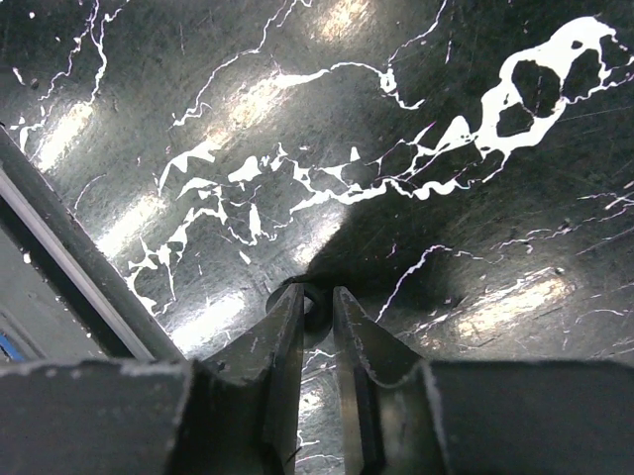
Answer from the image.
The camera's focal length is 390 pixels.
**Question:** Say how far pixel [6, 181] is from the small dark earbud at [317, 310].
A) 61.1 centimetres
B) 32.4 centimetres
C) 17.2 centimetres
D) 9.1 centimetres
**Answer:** C) 17.2 centimetres

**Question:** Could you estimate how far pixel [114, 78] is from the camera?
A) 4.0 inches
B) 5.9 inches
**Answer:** B) 5.9 inches

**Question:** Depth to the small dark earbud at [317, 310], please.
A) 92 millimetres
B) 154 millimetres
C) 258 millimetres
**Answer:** B) 154 millimetres

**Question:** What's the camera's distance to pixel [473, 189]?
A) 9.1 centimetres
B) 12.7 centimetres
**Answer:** B) 12.7 centimetres

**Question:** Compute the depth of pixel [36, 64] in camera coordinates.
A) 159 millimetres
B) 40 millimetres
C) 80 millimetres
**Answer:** A) 159 millimetres

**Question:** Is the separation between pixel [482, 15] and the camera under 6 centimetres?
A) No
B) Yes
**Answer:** A) No

